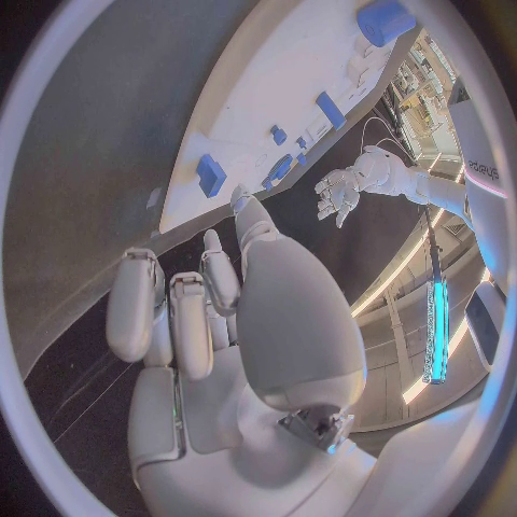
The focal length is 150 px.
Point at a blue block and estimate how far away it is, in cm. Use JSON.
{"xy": [212, 177], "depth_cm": 11.0}
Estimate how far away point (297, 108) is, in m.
0.116
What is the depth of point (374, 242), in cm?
102.1
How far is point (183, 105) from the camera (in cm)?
6.3
